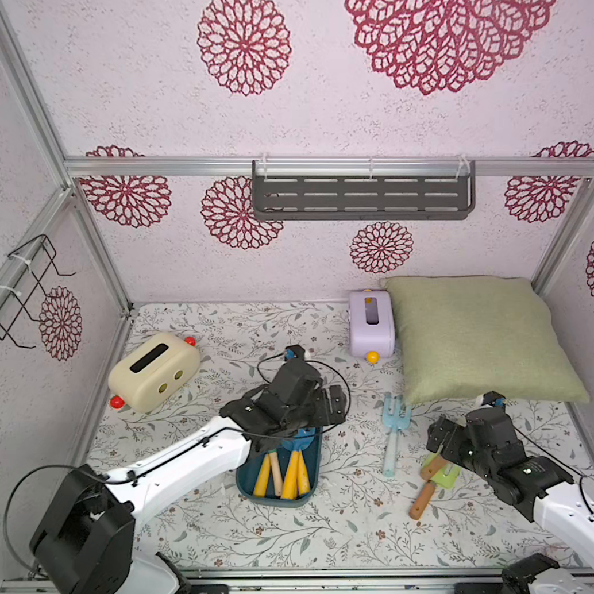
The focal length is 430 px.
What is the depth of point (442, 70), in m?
0.824
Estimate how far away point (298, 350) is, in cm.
76.4
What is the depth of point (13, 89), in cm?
80.8
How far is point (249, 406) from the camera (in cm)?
61.6
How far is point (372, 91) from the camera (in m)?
0.849
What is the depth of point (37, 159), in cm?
88.8
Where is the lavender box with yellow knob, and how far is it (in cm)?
(371, 326), 106.6 cm
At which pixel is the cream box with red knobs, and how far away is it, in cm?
(151, 373), 96.7 cm
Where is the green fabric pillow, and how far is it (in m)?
(494, 336), 0.990 m
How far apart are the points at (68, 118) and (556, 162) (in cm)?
106.0
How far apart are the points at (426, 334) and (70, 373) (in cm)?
84.9
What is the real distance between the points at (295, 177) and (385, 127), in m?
0.217
